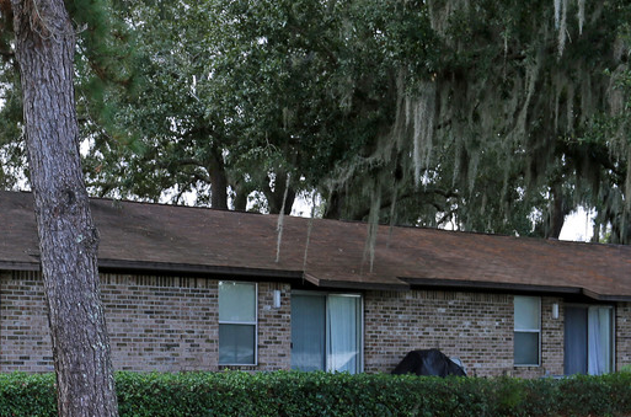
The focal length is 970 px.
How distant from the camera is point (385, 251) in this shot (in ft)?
67.7

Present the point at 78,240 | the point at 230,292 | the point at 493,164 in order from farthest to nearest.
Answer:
1. the point at 493,164
2. the point at 230,292
3. the point at 78,240

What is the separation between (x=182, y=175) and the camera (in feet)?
88.6

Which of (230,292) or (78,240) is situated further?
(230,292)

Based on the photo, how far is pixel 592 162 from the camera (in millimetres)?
18016

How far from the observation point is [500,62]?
14.3 metres

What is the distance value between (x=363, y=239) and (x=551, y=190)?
13.9ft

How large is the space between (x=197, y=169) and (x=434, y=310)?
10367 mm

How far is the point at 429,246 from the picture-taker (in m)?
21.9

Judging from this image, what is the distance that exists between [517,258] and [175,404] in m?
11.5

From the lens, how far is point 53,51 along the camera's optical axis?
716 centimetres

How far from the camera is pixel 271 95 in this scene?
587 inches

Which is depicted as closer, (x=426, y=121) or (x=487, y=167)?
(x=426, y=121)

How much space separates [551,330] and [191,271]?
29.1ft

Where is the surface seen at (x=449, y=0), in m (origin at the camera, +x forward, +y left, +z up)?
(13.31, -1.74, 2.71)

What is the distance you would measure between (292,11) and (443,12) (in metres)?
2.41

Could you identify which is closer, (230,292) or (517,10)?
(517,10)

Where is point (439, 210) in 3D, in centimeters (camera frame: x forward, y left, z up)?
(2991, -373, -12)

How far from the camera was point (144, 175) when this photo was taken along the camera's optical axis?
25082 millimetres

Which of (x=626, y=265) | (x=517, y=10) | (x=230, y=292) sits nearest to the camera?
(x=517, y=10)

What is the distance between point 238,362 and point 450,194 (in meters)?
10.1

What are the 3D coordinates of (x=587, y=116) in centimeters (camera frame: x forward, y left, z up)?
(1377, -369, 123)

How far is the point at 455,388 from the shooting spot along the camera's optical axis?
15.9 metres
